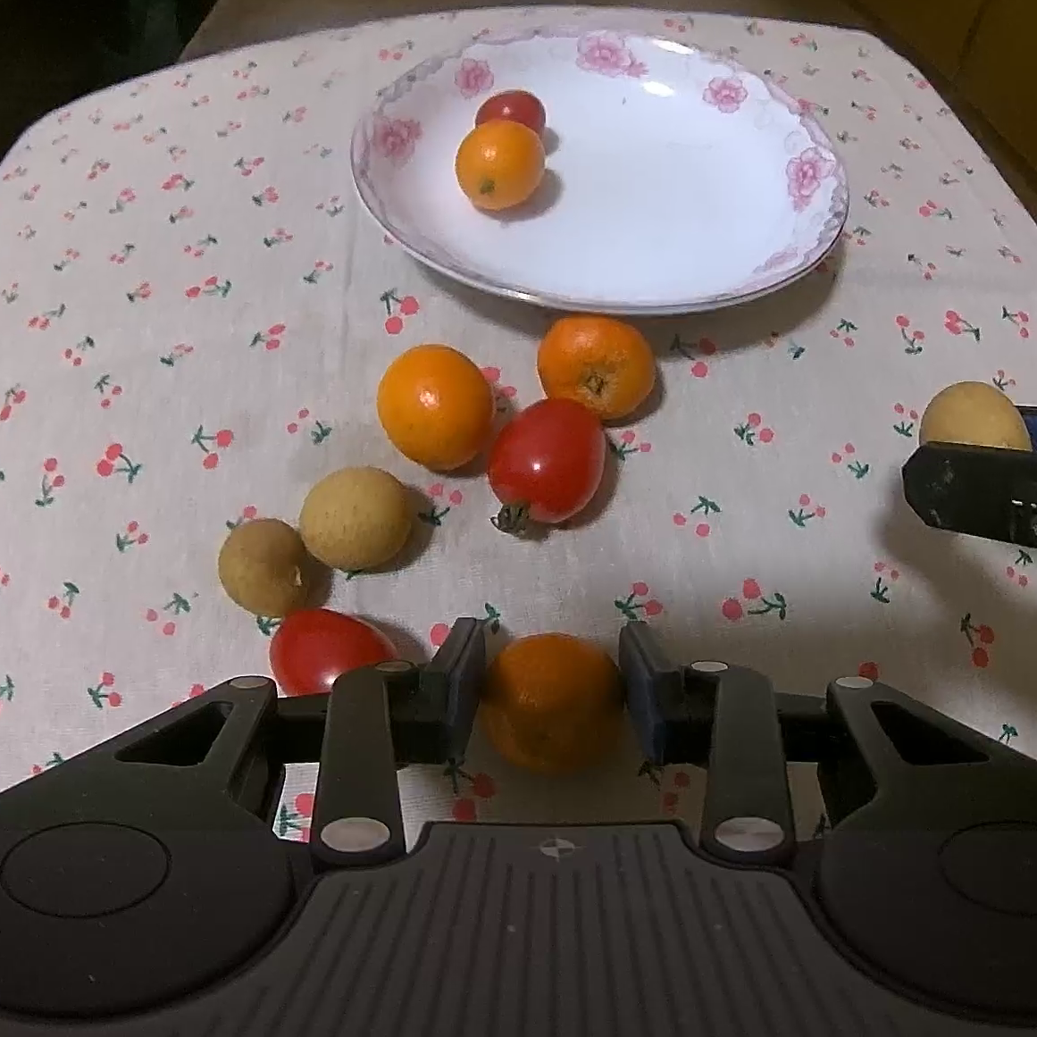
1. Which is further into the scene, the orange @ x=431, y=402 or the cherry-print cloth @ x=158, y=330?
The cherry-print cloth is the more distant one.
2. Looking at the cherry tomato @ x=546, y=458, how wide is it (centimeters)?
Just about 3cm.
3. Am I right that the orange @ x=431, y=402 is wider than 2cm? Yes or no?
yes
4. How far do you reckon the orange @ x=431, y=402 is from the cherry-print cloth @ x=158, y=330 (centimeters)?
The distance is about 13cm.
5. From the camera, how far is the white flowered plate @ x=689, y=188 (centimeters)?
Depth: 25cm.
